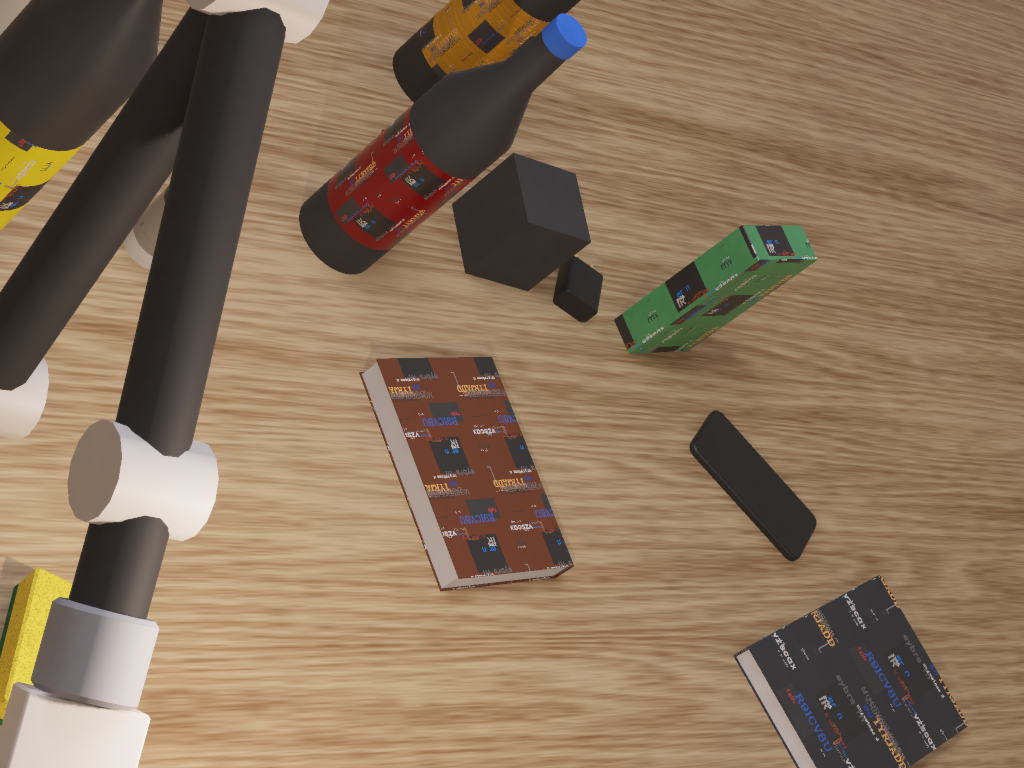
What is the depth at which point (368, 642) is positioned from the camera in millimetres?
1718

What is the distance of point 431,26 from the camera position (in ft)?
6.712

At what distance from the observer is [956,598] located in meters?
2.255

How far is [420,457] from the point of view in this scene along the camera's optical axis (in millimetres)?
1816

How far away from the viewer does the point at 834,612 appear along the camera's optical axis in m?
2.081

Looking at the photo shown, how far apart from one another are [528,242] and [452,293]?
0.256 feet

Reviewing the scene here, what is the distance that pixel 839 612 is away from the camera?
208.6 cm

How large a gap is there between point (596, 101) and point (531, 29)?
27.5 centimetres

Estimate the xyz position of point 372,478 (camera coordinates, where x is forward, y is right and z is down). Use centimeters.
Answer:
(180.5, -10.9, 7.4)

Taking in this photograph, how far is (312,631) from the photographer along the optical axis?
168.7 cm

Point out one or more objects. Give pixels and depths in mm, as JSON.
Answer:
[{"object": "box", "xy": [715, 288], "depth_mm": 2028}, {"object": "phone", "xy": [753, 485], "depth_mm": 2113}]

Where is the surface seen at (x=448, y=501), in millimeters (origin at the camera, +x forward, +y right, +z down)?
(1813, -50, 92)

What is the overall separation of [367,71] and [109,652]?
0.958 meters

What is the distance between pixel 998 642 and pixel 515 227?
0.682 metres

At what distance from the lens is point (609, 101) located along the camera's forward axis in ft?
7.481

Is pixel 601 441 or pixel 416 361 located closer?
pixel 416 361

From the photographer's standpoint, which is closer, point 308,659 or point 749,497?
point 308,659

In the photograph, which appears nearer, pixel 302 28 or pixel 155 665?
pixel 302 28
